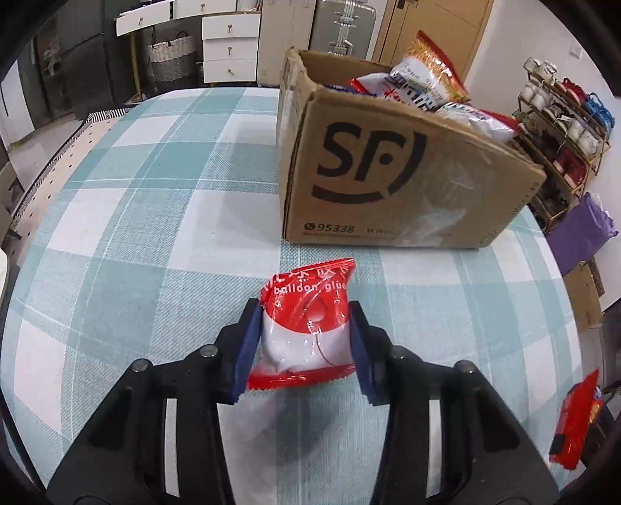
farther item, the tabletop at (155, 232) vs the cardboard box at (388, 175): the tabletop
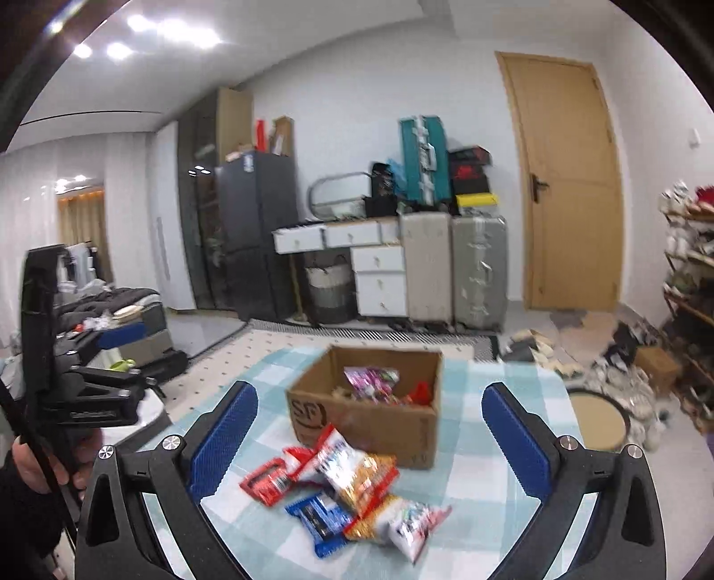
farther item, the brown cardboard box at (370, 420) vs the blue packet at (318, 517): the brown cardboard box
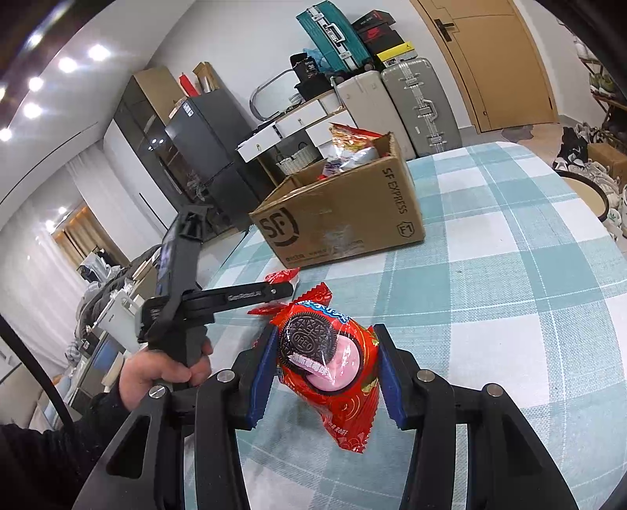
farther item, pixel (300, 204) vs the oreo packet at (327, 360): pixel (300, 204)
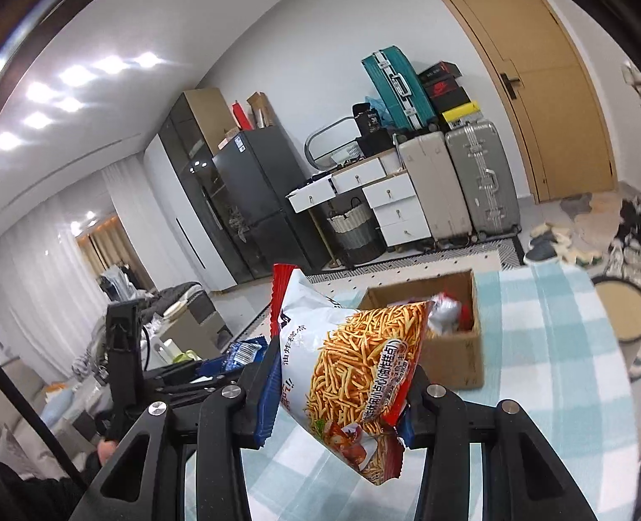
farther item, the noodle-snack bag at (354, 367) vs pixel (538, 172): pixel (538, 172)
